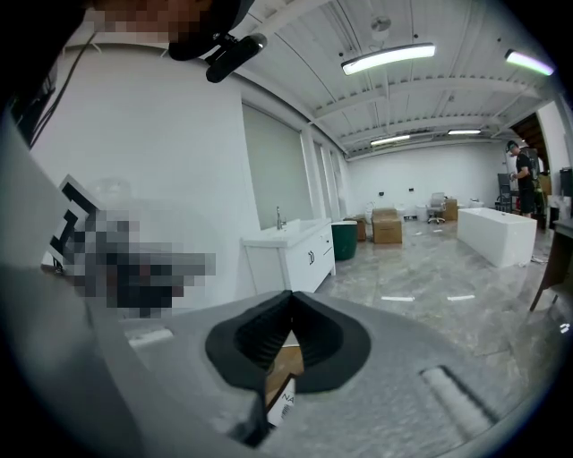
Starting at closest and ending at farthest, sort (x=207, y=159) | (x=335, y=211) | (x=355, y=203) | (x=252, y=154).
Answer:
(x=207, y=159) → (x=252, y=154) → (x=335, y=211) → (x=355, y=203)

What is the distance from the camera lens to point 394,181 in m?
4.052

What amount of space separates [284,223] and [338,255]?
118.8cm

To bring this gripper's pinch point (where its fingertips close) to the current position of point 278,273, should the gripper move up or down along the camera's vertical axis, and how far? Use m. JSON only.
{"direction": "down", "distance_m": 0.337}

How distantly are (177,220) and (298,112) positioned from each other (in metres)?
2.663

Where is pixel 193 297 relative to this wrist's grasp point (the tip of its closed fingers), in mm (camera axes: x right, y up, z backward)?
(-721, -492, -690)

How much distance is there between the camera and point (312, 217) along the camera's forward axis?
2.647 meters

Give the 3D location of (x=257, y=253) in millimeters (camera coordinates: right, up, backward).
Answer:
(-296, -252, -1117)

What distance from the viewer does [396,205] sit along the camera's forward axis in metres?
4.223

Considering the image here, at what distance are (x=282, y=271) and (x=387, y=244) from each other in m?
2.490

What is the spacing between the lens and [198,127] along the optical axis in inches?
33.79

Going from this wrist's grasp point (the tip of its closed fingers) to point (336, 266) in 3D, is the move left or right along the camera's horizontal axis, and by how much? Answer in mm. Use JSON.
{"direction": "right", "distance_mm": 708}

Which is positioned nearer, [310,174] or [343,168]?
[310,174]

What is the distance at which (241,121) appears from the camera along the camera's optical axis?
121.6 cm

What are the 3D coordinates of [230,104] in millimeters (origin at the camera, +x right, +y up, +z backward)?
(-663, 1296, -1089)

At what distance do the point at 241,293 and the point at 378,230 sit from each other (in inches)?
107.49

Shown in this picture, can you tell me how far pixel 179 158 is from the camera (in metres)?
0.769

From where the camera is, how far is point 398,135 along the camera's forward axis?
9.528 feet

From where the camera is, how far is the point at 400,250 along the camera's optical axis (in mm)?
2034

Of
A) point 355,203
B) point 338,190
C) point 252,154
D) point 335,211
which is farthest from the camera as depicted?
point 355,203

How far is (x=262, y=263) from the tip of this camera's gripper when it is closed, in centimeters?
106.7

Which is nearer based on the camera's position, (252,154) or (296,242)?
(296,242)

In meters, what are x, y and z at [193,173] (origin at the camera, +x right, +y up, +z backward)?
(-0.755, 0.394, -0.866)

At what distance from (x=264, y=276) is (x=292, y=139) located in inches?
92.02

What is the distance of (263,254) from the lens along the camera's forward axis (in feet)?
3.527

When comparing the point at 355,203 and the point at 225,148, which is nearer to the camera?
the point at 225,148

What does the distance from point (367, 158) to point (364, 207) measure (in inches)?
72.01
